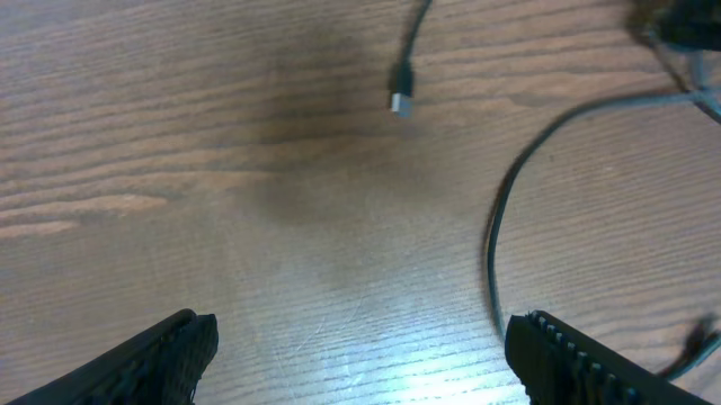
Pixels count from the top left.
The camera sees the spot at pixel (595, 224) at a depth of 24.1 cm.
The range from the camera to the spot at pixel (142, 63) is 25.1 cm.
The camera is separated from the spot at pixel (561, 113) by 24.7 cm.
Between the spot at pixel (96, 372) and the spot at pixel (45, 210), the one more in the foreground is the spot at pixel (96, 372).
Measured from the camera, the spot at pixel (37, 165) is 24.5 cm away.
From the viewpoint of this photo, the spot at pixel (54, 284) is 23.9 cm away.
